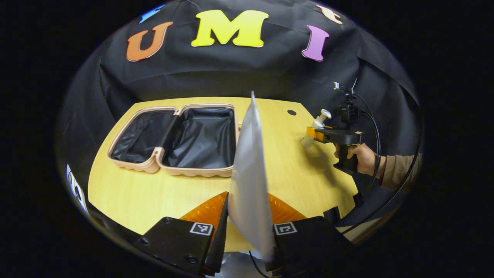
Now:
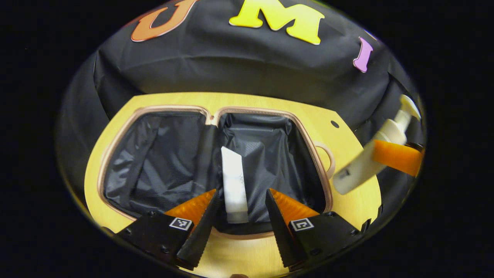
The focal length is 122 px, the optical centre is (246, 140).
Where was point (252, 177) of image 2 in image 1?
[195, 143]
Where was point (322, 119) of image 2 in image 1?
[278, 109]
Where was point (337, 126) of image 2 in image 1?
[294, 114]
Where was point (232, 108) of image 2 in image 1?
[191, 105]
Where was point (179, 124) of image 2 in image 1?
[161, 117]
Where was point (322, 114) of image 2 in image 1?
[280, 105]
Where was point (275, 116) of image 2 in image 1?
[220, 108]
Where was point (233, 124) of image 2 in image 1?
[194, 115]
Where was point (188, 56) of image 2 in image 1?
[169, 74]
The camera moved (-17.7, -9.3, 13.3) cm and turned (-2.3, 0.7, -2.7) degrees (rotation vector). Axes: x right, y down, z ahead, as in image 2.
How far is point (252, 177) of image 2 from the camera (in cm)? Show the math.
In image 1: (195, 143)
Lens distortion: too large to triangulate
Depth ≈ 22.9 cm
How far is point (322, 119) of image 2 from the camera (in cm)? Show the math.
In image 1: (278, 109)
Lens distortion: too large to triangulate
Depth ≈ 47.9 cm
